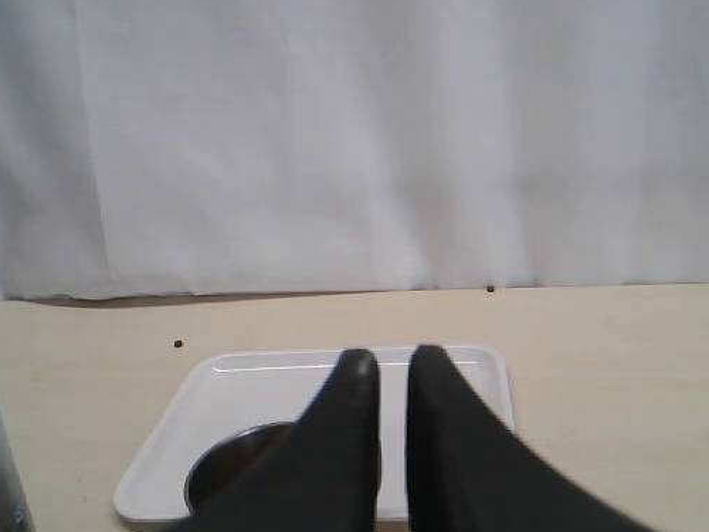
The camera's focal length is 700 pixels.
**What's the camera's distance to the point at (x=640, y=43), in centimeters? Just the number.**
60.1

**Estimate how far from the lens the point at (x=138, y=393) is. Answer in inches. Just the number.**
23.7

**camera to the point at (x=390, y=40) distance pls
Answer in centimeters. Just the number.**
62.6

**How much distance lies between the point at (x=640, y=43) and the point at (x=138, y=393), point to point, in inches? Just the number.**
20.7

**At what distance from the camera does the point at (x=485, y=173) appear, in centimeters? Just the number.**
67.2

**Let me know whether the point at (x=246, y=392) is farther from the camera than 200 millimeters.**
Yes.

